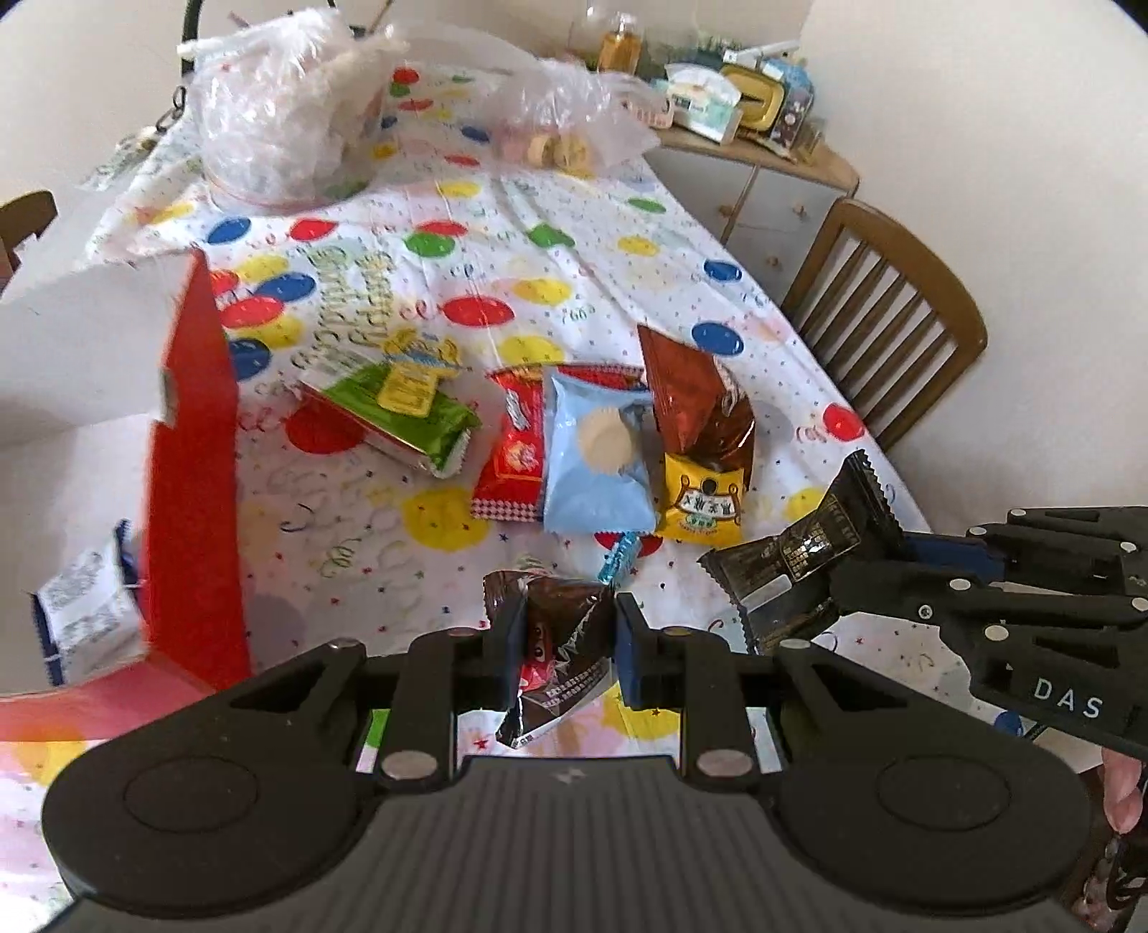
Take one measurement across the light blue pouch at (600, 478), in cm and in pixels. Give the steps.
True size ≈ 7.8 cm
Opposite edges: (600, 387), (600, 531)
Size in pixels = 531 - 387 = 144 px
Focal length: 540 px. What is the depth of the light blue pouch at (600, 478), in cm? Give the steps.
Depth = focal length × true size / size in pixels = 540 × 7.8 / 144 = 29.2 cm
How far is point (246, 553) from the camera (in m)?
0.237
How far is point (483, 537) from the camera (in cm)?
27.6
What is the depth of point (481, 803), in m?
0.052
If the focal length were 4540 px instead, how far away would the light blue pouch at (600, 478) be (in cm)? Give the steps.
Depth = focal length × true size / size in pixels = 4540 × 7.8 / 144 = 245.9 cm
